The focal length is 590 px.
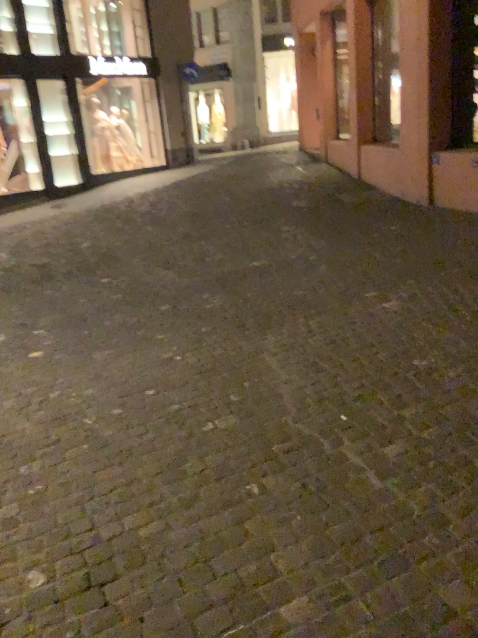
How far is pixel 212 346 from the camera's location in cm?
402

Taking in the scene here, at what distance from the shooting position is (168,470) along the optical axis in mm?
2594

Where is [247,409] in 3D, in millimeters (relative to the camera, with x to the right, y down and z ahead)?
(47, 470, 3036)

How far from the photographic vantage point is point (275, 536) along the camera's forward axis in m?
2.05

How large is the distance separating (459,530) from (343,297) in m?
2.77

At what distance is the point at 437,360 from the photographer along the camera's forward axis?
321 cm

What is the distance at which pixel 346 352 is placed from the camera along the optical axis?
3.52 metres

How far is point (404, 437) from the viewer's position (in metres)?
2.52

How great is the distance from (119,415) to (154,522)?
1.06 meters

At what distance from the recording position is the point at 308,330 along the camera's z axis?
3997mm

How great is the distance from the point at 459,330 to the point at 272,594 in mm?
2306

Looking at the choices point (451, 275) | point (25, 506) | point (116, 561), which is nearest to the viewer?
point (116, 561)

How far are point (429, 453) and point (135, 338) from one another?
2.63 metres

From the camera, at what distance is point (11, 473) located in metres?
2.81

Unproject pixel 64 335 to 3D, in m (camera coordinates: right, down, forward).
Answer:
(-1.43, 0.14, 4.80)

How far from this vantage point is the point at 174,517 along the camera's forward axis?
2.26 metres

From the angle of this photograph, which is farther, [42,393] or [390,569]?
[42,393]

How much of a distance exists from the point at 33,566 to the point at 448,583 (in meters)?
1.41

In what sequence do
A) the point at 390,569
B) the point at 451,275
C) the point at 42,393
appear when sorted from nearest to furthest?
the point at 390,569 → the point at 42,393 → the point at 451,275

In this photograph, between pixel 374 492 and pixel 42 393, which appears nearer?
pixel 374 492

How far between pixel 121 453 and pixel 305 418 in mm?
895

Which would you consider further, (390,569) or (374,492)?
(374,492)

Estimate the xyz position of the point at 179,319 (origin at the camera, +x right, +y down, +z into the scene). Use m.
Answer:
(-0.48, 0.00, 4.73)
